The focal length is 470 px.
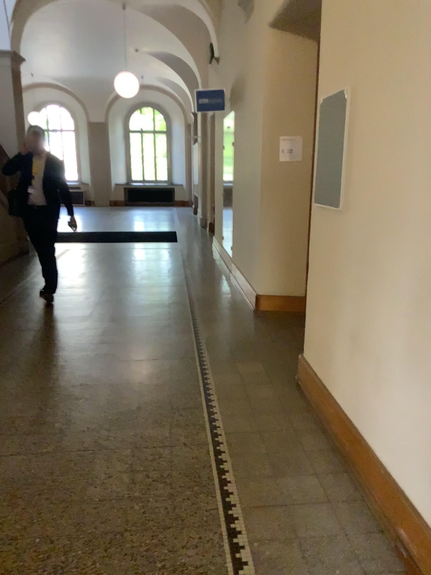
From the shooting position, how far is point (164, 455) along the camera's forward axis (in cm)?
244

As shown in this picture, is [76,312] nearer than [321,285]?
No

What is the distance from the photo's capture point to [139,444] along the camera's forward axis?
2539 mm

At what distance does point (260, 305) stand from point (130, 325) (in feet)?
4.41

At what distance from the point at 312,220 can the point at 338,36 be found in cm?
105

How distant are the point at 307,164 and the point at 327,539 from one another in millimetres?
3424

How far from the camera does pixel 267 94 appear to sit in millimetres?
4367

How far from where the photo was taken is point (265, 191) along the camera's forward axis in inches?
180

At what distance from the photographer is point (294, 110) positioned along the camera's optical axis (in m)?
4.39

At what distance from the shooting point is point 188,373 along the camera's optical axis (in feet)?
11.3

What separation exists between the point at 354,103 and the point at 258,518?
1926 mm

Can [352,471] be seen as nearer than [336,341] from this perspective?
Yes

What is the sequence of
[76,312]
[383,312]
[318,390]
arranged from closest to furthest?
[383,312]
[318,390]
[76,312]

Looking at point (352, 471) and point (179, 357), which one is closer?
point (352, 471)

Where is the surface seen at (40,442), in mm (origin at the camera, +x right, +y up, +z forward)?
(-938, -868, 2557)

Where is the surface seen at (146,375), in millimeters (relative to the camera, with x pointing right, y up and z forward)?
(-492, -672, 3402)

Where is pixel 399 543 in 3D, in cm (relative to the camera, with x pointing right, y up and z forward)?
(70, -99, 180)

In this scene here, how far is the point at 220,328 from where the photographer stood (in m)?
4.40

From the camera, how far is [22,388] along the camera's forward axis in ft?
10.4

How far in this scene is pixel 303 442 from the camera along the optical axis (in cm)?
257

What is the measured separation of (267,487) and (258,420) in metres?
0.62

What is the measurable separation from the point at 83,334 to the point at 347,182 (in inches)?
109

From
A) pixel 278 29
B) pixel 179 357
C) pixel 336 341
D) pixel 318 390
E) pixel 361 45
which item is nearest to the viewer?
pixel 361 45
